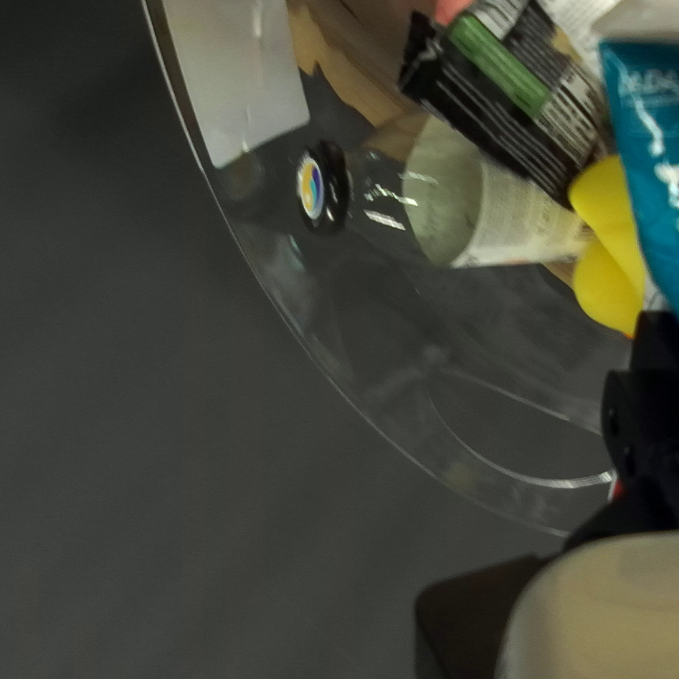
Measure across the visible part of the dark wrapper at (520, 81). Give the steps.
Physical size ≈ 8.9 cm
Edges: (447, 27), (603, 142)
Apparent size = √((603 - 447)² + (142 - 27)²) = 194 px
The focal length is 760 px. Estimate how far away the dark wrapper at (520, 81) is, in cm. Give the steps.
Distance = focal length × physical size / apparent size = 760 × 8.9 / 194 = 34.9 cm
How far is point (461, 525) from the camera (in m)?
0.50
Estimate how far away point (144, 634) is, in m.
0.41
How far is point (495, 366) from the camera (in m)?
0.41
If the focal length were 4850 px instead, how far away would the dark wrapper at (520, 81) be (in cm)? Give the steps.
Distance = focal length × physical size / apparent size = 4850 × 8.9 / 194 = 222.5 cm
